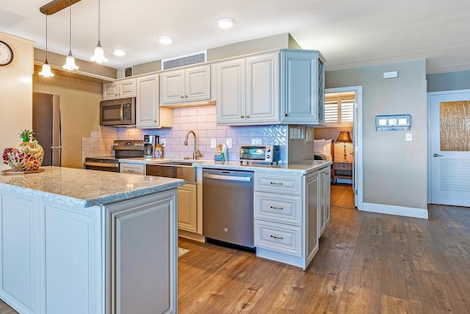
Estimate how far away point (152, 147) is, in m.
4.312
